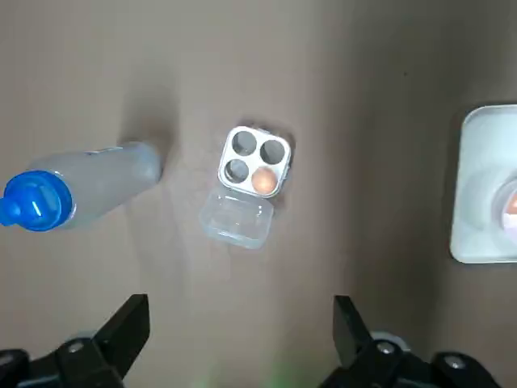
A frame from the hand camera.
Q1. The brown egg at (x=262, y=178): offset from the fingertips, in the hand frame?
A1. Right by 0.7 centimetres, up by 3.9 centimetres, forward by 34.5 centimetres

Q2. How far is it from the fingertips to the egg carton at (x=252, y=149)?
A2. Roughly 38.3 centimetres

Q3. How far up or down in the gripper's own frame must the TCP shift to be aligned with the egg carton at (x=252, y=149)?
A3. Up by 8.5 centimetres

